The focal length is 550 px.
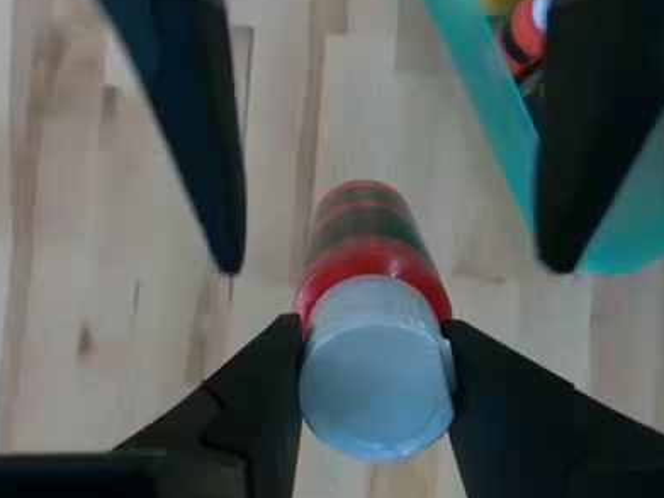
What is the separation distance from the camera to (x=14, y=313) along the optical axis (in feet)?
1.040

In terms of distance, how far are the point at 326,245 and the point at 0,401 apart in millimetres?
286

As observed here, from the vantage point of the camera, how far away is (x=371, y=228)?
127 mm

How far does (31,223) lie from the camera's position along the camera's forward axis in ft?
1.049

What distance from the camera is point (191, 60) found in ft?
0.278

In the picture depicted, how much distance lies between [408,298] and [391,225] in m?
0.035

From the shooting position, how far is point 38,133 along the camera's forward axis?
32.2 cm

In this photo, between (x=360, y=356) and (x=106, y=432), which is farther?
(x=106, y=432)

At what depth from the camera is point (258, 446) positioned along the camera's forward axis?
0.065 meters

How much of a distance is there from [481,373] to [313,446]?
266 mm

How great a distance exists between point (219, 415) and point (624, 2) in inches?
3.46

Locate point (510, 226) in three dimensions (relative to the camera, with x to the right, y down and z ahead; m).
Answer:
(0.110, -0.014, 0.342)

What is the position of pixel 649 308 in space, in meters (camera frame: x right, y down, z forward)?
(0.199, 0.037, 0.347)

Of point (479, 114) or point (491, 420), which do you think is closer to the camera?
point (491, 420)

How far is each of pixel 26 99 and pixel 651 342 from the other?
16.17 inches

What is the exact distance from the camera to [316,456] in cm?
32.8

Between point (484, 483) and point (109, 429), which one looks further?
point (109, 429)

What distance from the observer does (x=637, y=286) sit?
34.7 centimetres

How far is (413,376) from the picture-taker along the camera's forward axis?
89 mm

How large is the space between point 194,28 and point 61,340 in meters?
0.287

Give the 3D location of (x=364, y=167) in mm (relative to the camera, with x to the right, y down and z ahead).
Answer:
(19, -50, 337)
